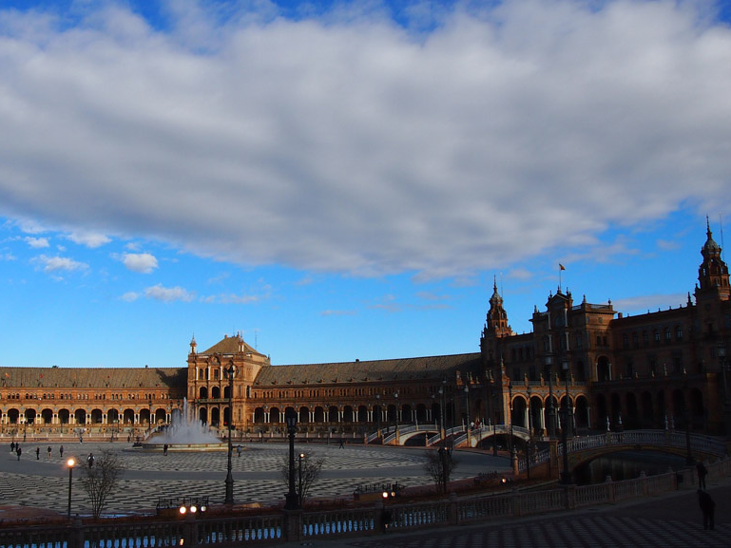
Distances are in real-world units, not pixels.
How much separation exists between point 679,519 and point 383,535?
10.3m

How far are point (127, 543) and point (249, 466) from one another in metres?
40.3

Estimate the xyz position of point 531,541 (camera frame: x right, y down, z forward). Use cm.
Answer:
(483, 781, 2254)

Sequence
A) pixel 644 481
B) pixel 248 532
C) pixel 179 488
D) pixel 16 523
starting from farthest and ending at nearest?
pixel 179 488 > pixel 644 481 > pixel 16 523 > pixel 248 532

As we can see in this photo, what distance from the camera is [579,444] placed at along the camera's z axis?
5175cm

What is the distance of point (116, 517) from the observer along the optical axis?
30.0 meters

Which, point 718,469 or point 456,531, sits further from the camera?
point 718,469

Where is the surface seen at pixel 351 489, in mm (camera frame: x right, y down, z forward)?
(-818, 12030, 42584)

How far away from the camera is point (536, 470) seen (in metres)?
49.8

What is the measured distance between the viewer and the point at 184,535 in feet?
68.4

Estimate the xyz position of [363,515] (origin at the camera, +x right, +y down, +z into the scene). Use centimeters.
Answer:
(-7, 774, 2452)

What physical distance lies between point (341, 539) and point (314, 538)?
845 millimetres

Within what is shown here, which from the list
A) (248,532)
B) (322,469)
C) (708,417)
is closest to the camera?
(248,532)

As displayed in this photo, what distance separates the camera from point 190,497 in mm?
37696

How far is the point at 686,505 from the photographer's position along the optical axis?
2989cm

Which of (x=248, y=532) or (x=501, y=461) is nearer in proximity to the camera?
(x=248, y=532)

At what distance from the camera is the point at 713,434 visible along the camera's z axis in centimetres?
7735

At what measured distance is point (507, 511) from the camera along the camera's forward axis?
1109 inches

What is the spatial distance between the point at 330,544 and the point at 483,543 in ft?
14.6

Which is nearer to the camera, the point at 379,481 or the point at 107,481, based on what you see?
the point at 107,481

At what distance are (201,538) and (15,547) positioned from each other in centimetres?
498

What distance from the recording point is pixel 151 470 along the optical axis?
183ft

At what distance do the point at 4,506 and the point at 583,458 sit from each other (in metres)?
35.7
